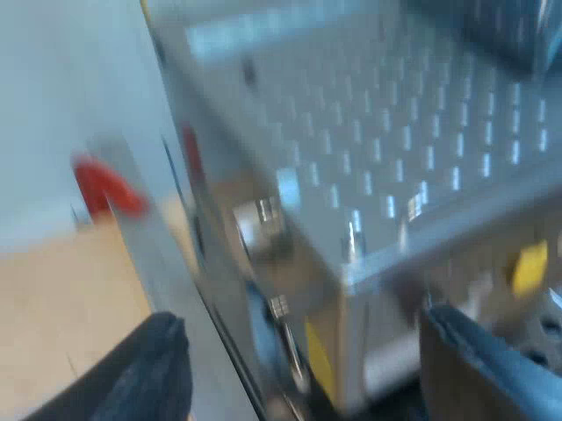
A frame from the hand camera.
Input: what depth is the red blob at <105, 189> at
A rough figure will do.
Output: 0.67 m
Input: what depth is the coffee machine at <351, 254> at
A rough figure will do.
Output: 0.21 m
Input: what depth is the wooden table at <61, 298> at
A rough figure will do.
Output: 0.61 m
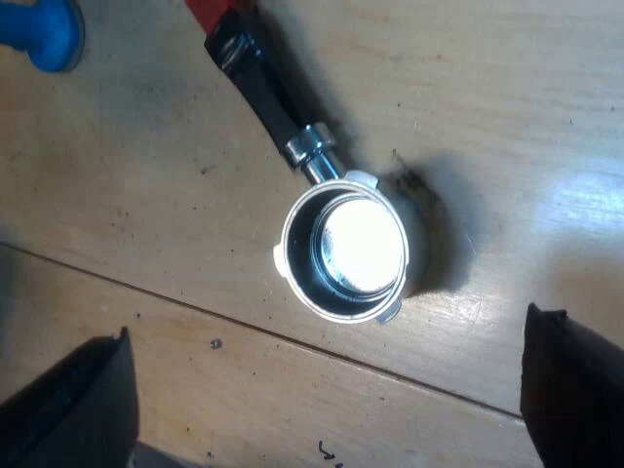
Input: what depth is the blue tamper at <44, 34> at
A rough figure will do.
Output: 0.38 m
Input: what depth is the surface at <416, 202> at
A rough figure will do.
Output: 0.27 m
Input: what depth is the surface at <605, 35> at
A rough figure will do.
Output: 0.22 m
